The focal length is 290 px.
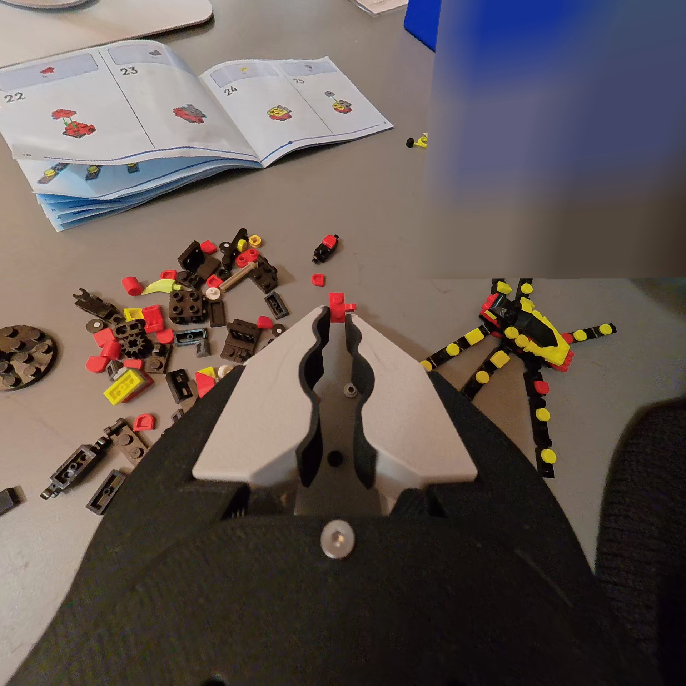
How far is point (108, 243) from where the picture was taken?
16.9 centimetres

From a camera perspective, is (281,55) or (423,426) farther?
(281,55)

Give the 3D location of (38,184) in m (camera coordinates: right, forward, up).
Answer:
(-0.176, 0.167, 0.092)

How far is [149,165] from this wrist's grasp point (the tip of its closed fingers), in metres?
0.158

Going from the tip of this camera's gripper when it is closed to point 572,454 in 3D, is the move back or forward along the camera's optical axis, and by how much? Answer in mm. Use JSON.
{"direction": "forward", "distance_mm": 29}

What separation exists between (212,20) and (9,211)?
0.252 m

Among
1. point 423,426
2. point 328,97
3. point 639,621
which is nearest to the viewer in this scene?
point 423,426

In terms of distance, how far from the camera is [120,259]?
0.167m

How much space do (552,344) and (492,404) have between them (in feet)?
0.176

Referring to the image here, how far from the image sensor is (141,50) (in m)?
0.193

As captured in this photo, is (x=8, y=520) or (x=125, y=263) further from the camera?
(x=125, y=263)

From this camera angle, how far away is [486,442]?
7.2 cm

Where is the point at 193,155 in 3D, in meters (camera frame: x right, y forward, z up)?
(-0.092, 0.178, 0.116)

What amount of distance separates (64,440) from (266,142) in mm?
225

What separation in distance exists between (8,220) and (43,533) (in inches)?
6.51

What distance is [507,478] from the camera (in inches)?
2.52

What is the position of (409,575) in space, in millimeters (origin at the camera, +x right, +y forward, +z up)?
(11, 46, -37)

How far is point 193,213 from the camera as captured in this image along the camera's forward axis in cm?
18.8

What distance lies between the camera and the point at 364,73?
0.930 ft

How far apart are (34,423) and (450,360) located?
0.219 m

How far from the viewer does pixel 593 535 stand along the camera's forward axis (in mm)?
166

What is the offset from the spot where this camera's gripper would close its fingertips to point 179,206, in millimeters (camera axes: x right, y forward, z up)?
(-106, 35, 74)

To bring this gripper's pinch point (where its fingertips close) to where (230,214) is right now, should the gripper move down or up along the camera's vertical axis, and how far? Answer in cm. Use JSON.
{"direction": "up", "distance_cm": 7.2}

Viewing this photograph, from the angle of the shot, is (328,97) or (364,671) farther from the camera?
(328,97)

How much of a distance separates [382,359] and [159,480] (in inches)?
2.76

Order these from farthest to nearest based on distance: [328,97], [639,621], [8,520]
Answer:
[328,97] → [639,621] → [8,520]

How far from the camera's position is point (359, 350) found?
105mm
